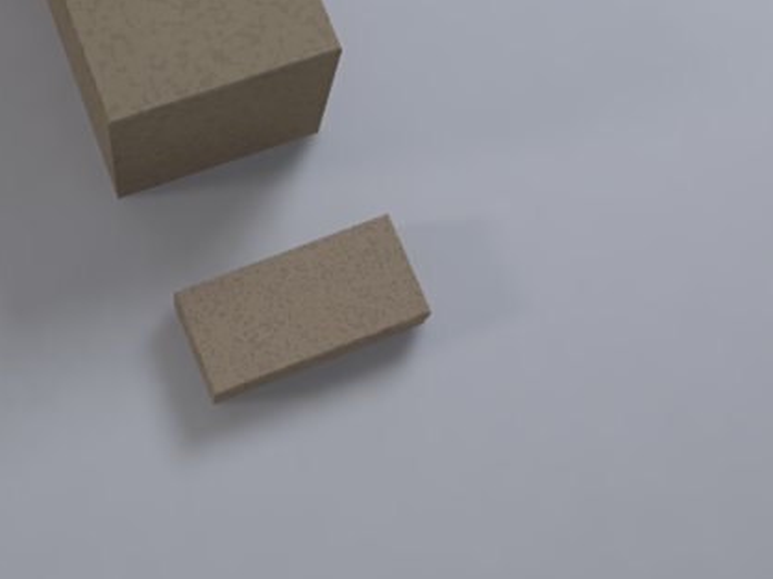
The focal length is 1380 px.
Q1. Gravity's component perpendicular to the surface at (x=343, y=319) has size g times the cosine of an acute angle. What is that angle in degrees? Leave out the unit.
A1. 0

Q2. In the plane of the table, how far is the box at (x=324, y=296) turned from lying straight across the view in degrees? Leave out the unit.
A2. 23

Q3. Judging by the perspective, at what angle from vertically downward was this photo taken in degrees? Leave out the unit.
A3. 16

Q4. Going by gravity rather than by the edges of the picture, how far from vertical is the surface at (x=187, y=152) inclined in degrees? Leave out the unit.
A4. 0

